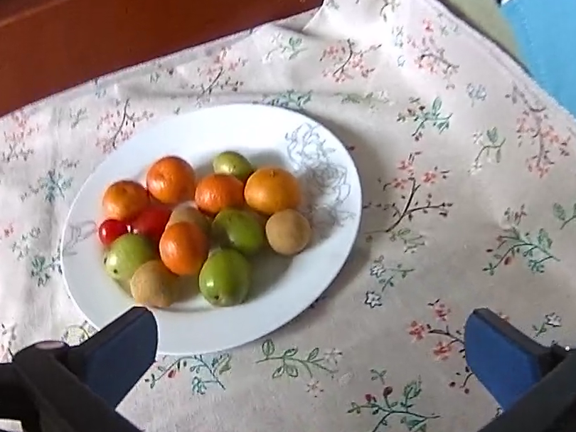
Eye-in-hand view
Taking the white plate located at [279, 137] as reference, the larger orange located at [173, 176] appears on the left side in the photo.
Sliding the green fruit located at [224, 278] over to the larger orange located at [173, 176] would move it in the image in this vertical direction: up.
Sliding the white plate located at [279, 137] over to the green fruit located at [224, 278] would move it in the image in this vertical direction: down.
